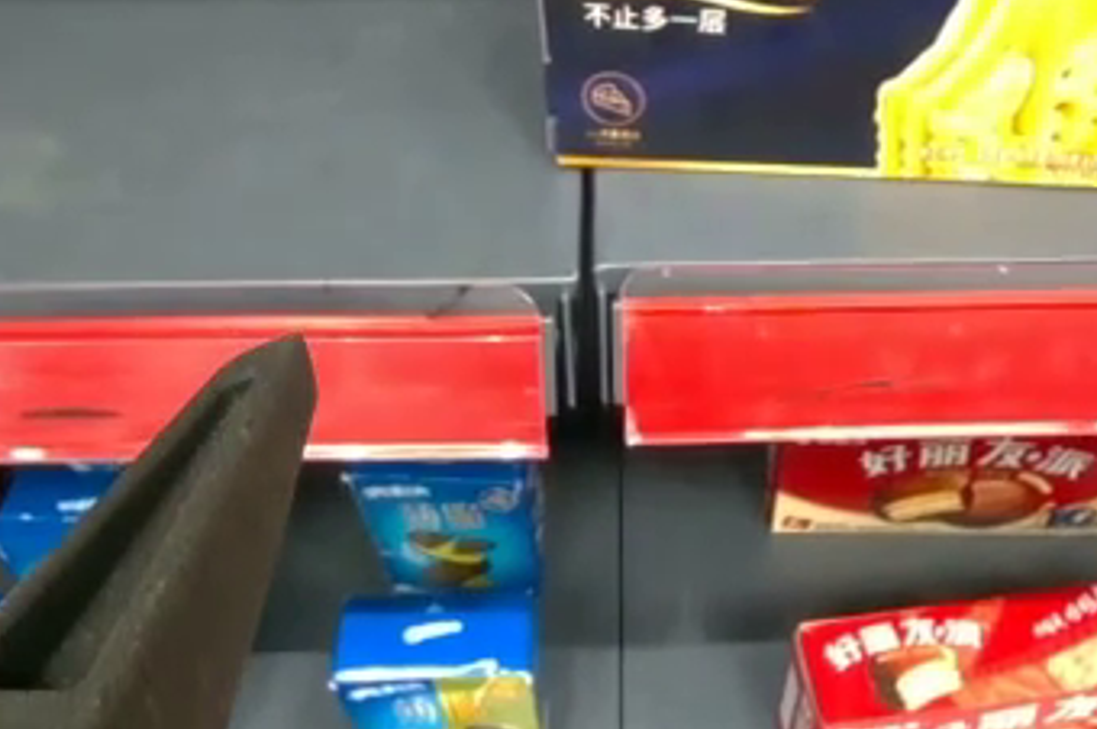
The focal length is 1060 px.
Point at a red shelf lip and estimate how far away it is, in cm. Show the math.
Pixel: (50, 388)
Edge pixels: (86, 319), (87, 458)
Span in the image = sqrt((87 - 86)^2 + (458 - 319)^2) = 139 px
Actual span ≈ 3.8 cm
Distance from the camera = focal length * actual span / span in the image = 1060 * 3.8 / 139 = 29.0 cm
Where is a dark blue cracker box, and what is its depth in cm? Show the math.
Pixel: (450, 514)
Edge pixels: (370, 529), (538, 525)
Span in the image = sqrt((538 - 370)^2 + (529 - 525)^2) = 168 px
Actual span ≈ 9.8 cm
Distance from the camera = focal length * actual span / span in the image = 1060 * 9.8 / 168 = 61.8 cm
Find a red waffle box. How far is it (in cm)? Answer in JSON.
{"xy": [1011, 685], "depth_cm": 52.0}
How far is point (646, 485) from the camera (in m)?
0.72
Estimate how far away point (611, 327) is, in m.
0.28
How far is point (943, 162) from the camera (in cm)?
28.4
